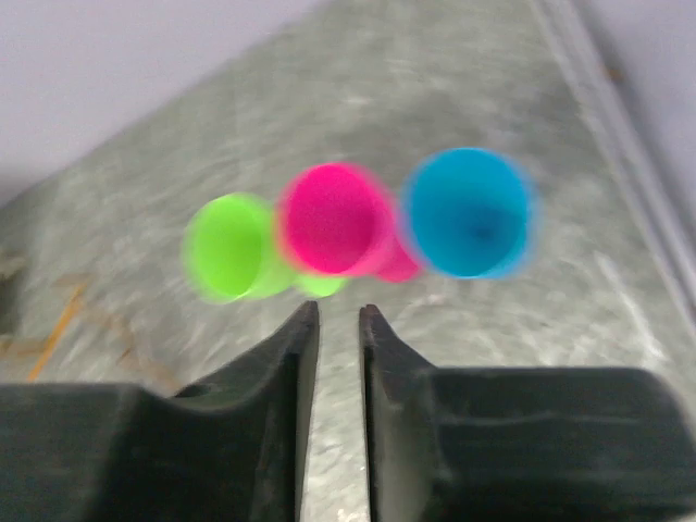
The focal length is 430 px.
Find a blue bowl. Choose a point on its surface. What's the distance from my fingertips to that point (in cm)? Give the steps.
Where the fingertips would meet: pixel (347, 306), depth ~ 14.9 cm
Blue bowl: pixel (462, 201), depth ~ 30.8 cm
Ahead = object depth - fingertip depth = 30.8 - 14.9 = 15.9 cm
Right of the fingertips ~ 8.0 cm
Down from the fingertips ~ -5.7 cm
Distance = sqrt(ahead**2 + right**2 + down**2) = sqrt(15.9**2 + 8.0**2 + (-5.7)**2) = 18.7 cm
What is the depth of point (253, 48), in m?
0.546
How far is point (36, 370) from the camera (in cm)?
65.6
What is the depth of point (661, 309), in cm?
36.1
